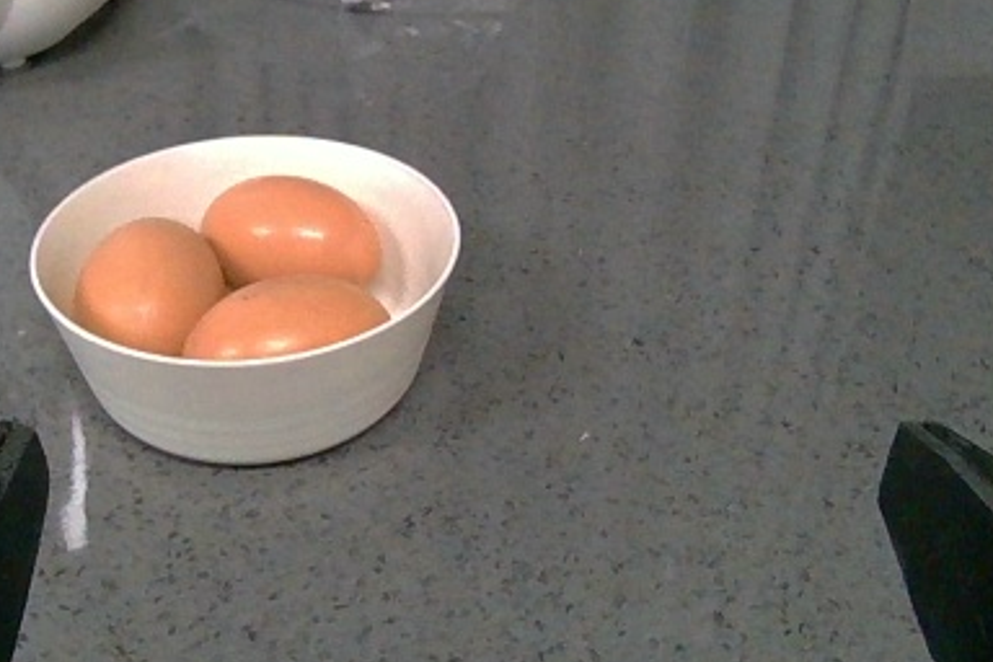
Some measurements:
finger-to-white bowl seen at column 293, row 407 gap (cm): 15.4
